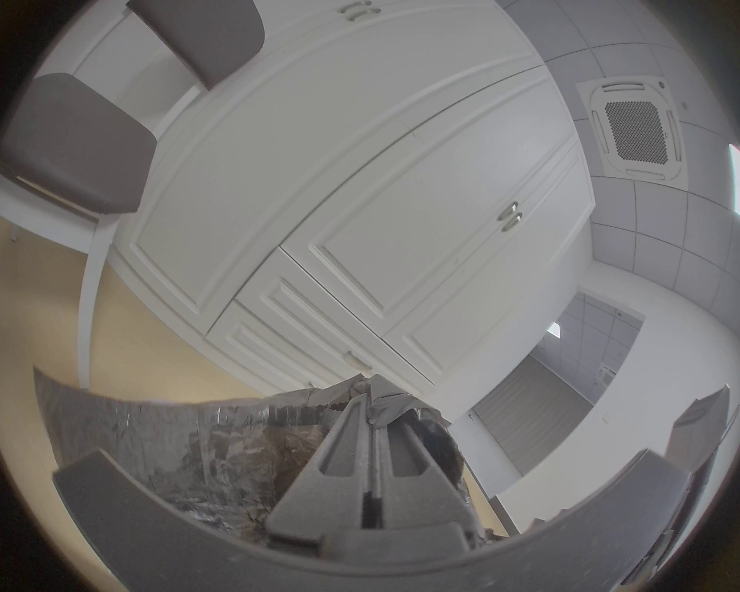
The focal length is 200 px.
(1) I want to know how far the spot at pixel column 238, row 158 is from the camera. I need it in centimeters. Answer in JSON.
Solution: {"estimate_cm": 35.1}
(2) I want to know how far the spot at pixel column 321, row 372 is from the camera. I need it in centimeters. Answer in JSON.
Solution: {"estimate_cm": 61.8}
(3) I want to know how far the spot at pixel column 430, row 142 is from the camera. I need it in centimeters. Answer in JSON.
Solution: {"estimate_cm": 43.3}
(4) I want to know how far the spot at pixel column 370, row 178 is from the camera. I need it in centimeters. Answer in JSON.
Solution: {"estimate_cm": 44.2}
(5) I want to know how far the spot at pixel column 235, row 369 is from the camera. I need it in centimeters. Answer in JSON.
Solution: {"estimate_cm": 55.6}
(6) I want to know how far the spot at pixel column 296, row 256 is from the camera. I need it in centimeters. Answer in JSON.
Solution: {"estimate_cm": 47.2}
